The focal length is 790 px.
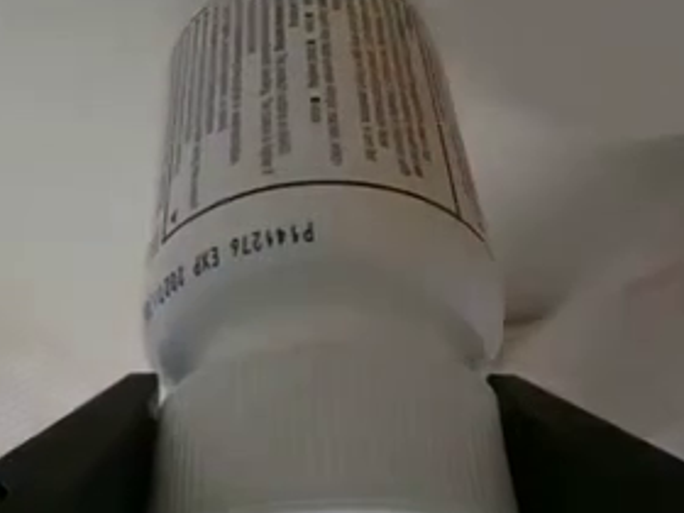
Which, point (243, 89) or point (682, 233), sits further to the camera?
point (682, 233)

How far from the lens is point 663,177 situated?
19.0 centimetres

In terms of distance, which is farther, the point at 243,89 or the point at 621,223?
the point at 621,223

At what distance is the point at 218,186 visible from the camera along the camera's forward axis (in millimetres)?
99

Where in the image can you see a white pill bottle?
(323,277)

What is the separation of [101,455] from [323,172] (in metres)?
0.043

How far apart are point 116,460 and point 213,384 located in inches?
0.58

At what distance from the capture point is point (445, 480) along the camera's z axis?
81mm

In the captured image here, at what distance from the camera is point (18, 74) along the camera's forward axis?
0.530 ft

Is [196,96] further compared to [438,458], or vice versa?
[196,96]

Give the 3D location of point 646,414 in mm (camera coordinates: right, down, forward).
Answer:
(66, 35, 184)

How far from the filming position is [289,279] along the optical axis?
9.2cm

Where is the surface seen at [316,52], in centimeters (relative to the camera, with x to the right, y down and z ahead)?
(-0.4, -2.8, 10.9)

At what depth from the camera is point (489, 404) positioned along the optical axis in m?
0.094

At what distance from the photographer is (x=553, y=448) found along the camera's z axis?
8.8 cm

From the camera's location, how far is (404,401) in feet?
0.275

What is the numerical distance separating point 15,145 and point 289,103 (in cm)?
10.0

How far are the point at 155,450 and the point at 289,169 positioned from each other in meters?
0.037
